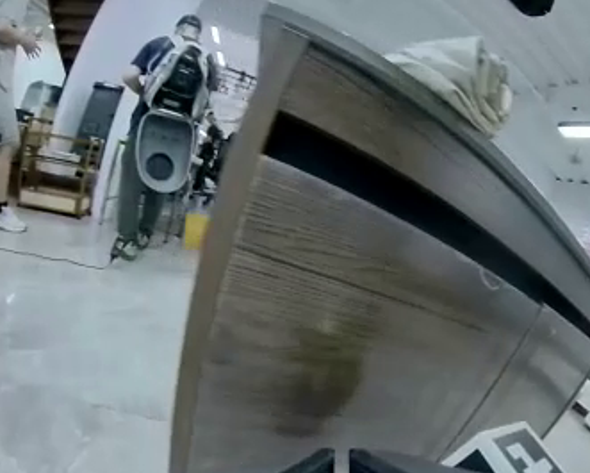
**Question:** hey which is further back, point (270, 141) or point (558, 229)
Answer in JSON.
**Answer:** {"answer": "point (558, 229)"}

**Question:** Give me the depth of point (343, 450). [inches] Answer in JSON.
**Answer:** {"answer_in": 9.0}

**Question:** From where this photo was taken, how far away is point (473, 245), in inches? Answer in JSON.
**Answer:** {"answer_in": 8.6}

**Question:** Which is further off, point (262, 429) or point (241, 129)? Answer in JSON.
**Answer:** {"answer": "point (262, 429)"}

